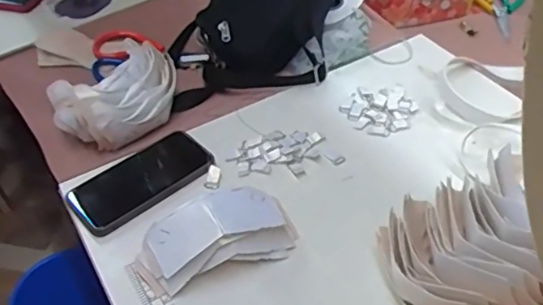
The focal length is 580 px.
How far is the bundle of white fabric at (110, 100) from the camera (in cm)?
74.8
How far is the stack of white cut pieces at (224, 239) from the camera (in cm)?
55.7
